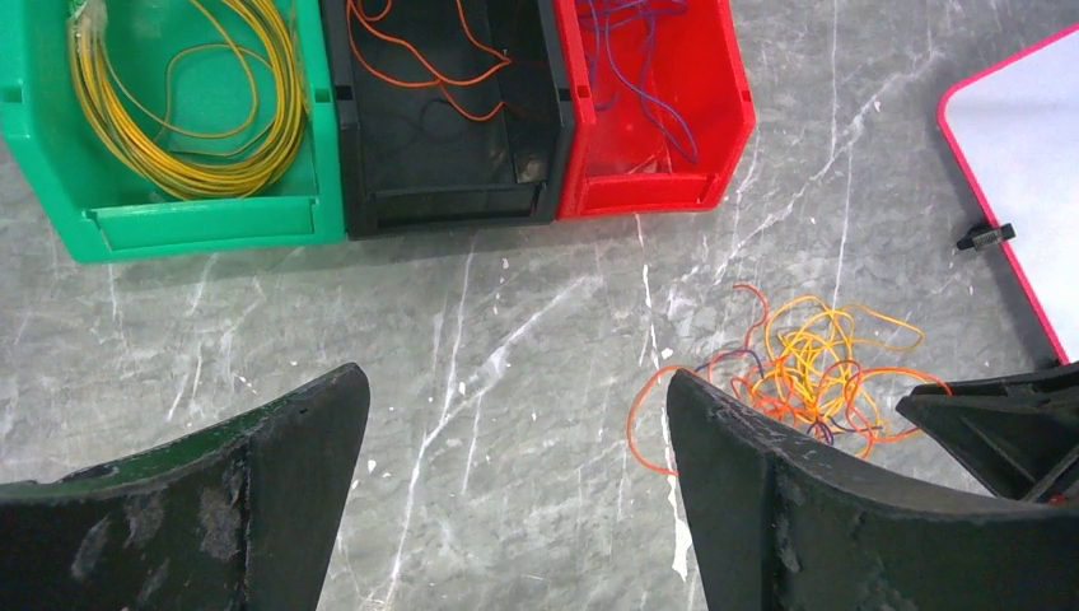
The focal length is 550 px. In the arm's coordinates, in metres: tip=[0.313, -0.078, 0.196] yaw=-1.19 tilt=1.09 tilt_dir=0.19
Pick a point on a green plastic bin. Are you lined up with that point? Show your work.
Green plastic bin: pixel (121, 222)
Where the gripper would land if lowered vertically: (419, 386)
Offset right in the picture ≈ -0.143 m
Offset up in the picture ≈ 0.069 m
Picture right, in the arm's axes = (cos(yaw), sin(yaw)) = (cos(-1.19), sin(-1.19)) = (0.372, -0.928)
Picture up, in the arm's axes = (-sin(yaw), cos(yaw)) = (0.928, 0.372)
Move = offset right · picture right + offset up · picture up = -0.143 · (0.372, -0.928) + 0.069 · (0.928, 0.372) = (0.011, 0.158) m
Target = tip + move = (0.313, -0.078) + (0.011, 0.158) = (0.324, 0.080) m
Distance to move = √(0.011² + 0.158²) = 0.158 m
Lined up (within 0.02 m)? 0.158 ≥ 0.02, so no
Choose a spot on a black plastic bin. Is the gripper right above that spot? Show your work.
Black plastic bin: pixel (439, 171)
Where the gripper would land if lowered vertically: (419, 386)
Offset right in the picture ≈ 0.006 m
Offset up in the picture ≈ 0.132 m
Picture right, in the arm's axes = (cos(yaw), sin(yaw)) = (cos(-1.19), sin(-1.19)) = (0.372, -0.928)
Picture up, in the arm's axes = (-sin(yaw), cos(yaw)) = (0.928, 0.372)
Move = offset right · picture right + offset up · picture up = 0.006 · (0.372, -0.928) + 0.132 · (0.928, 0.372) = (0.125, 0.044) m
Target = tip + move = (0.313, -0.078) + (0.125, 0.044) = (0.438, -0.034) m
Distance to move = √(0.125² + 0.044²) = 0.133 m
Lined up (within 0.02 m)? 0.133 ≥ 0.02, so no
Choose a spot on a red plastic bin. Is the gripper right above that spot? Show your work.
Red plastic bin: pixel (631, 177)
Where the gripper would land if lowered vertically: (419, 386)
Offset right in the picture ≈ 0.115 m
Offset up in the picture ≈ 0.128 m
Picture right, in the arm's axes = (cos(yaw), sin(yaw)) = (cos(-1.19), sin(-1.19)) = (0.372, -0.928)
Picture up, in the arm's axes = (-sin(yaw), cos(yaw)) = (0.928, 0.372)
Move = offset right · picture right + offset up · picture up = 0.115 · (0.372, -0.928) + 0.128 · (0.928, 0.372) = (0.162, -0.059) m
Target = tip + move = (0.313, -0.078) + (0.162, -0.059) = (0.475, -0.137) m
Distance to move = √(0.162² + (-0.059)²) = 0.172 m
Lined up (within 0.02 m)? 0.172 ≥ 0.02, so no
